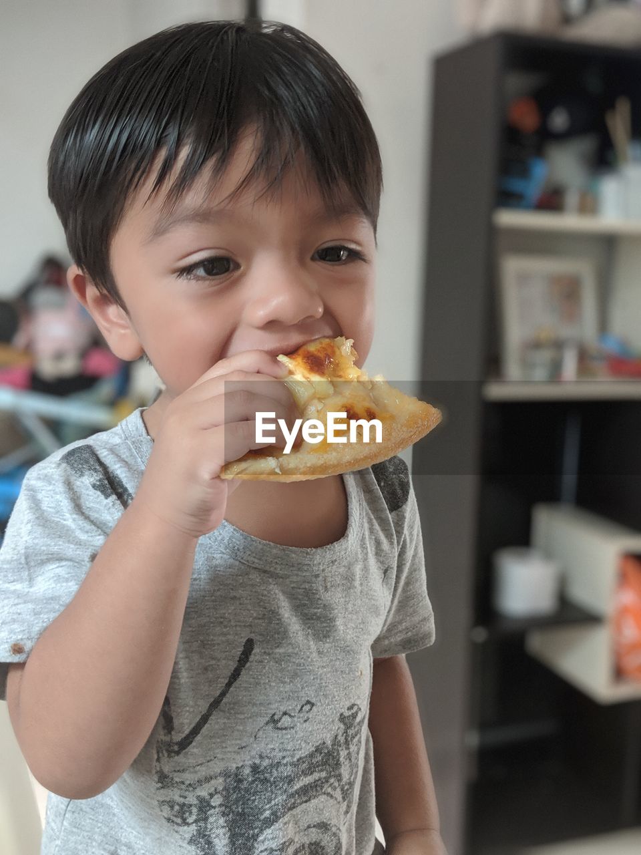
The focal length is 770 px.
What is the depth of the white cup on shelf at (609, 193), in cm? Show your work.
Opposite edges: (610, 172), (610, 220)
Actual size ≈ 7.1 cm
Size in the image = 220 − 172 = 48 px
Distance from the camera = focal length × actual size ÷ size in the image = 770 × 7.1 ÷ 48 = 113.9 cm
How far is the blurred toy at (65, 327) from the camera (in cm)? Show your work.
Opposite edges: (52, 254), (53, 396)
Actual size ≈ 20.4 cm
Size in the image = √((53 − 52)² + (396 − 254)²) = 142 px
Distance from the camera = focal length × actual size ÷ size in the image = 770 × 20.4 ÷ 142 = 110.6 cm
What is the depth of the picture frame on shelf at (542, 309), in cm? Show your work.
Opposite edges: (543, 256), (543, 379)
Actual size ≈ 18.6 cm
Size in the image = 379 − 256 = 123 px
Distance from the camera = focal length × actual size ÷ size in the image = 770 × 18.6 ÷ 123 = 116.4 cm
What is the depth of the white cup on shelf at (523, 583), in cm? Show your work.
Opposite edges: (526, 547), (526, 618)
Actual size ≈ 10.9 cm
Size in the image = 618 − 547 = 71 px
Distance from the camera = focal length × actual size ÷ size in the image = 770 × 10.9 ÷ 71 = 118.2 cm
